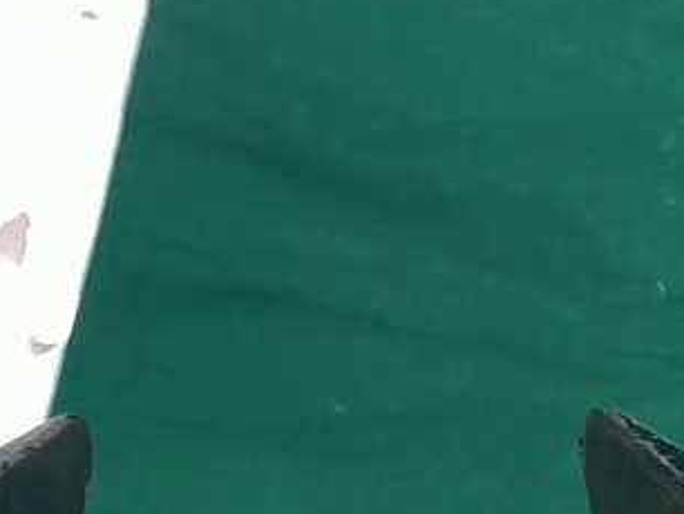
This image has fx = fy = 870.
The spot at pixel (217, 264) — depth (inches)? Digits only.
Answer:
10.0
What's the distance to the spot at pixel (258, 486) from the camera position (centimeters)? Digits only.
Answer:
27.0
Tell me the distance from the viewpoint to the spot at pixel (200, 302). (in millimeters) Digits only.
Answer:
255
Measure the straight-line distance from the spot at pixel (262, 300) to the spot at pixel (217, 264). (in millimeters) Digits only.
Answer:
17
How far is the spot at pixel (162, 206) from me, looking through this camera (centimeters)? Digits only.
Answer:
24.8
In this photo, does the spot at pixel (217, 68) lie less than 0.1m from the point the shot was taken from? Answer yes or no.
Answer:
no
